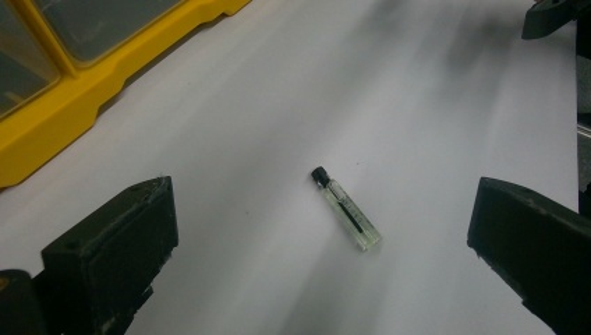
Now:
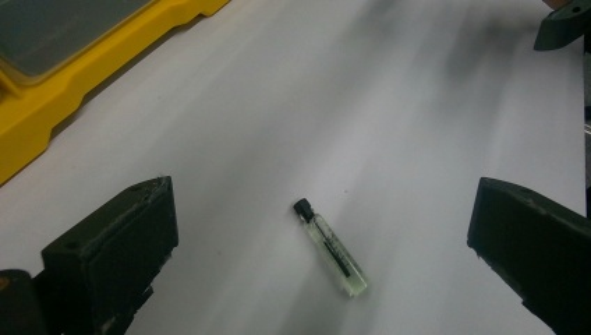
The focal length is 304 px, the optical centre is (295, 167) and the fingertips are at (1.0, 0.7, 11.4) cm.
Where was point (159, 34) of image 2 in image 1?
[189, 29]
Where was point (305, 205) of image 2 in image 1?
[322, 172]
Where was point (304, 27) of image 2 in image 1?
[316, 25]
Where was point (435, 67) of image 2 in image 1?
[436, 61]
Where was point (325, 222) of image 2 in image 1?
[340, 186]
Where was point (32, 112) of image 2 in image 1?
[86, 90]
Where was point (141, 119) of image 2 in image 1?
[175, 101]
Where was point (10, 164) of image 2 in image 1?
[65, 135]
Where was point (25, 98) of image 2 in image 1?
[80, 79]
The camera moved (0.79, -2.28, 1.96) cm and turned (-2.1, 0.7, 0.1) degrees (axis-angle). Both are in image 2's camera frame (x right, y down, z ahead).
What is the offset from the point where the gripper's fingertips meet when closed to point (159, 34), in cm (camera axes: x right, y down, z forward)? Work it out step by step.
Match in image 1: (189, 29)
Lens distortion: small
Without the rotation = (189, 29) rotated by (2.1, -0.7, -0.1) degrees = (183, 15)
Disparity in x = 183 - 159 = 24 px
Pixels from centre = 183 - 295 = -112 px
Depth = (focal length * move right - pixels from centre * move ahead) / disparity = (304 * 0.79 - (-112) * 1.96) / 24 = (240.16 - (-219.52)) / 24 = 459.68 / 24 = 19.2 cm
Right of the camera = (x - centre x) * depth / focal length = (159 - 295) * 19.2 / 304 = -8.6 cm
Down from the camera = (y - centre y) * depth / focal length = (34 - 167) * 19.2 / 304 = -8.4 cm
Offset = (right, down, depth) - fingertips = (-8.6, -8.4, 19.2) - (1.0, 0.7, 11.4) = (-9.6, -9.1, 7.8) cm
If I closed now, would that point be between the fingertips? no
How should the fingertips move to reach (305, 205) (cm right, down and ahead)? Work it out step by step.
Match in image 1: (322, 172)
Lens distortion: small
Without the rotation = (322, 172) rotated by (2.1, -0.7, -0.1) degrees = (318, 161)
Disparity in y = 161 - 205 = -44 px
Pixels from centre = 161 - 167 = -6 px
Depth = (focal length * move down - pixels from centre * move ahead) / disparity = (304 * (-2.28) - (-6) * 1.96) / (-44) = (-693.12 - (-11.76)) / (-44) = -681.36 / (-44) = 15.5 cm
Right of the camera = (x - centre x) * depth / focal length = (305 - 295) * 15.5 / 304 = 0.5 cm
Down from the camera = (y - centre y) * depth / focal length = (205 - 167) * 15.5 / 304 = 1.9 cm
Offset = (right, down, depth) - fingertips = (0.5, 1.9, 15.5) - (1.0, 0.7, 11.4) = (-0.5, 1.2, 4.1) cm
If I closed now, would that point be between the fingertips? no
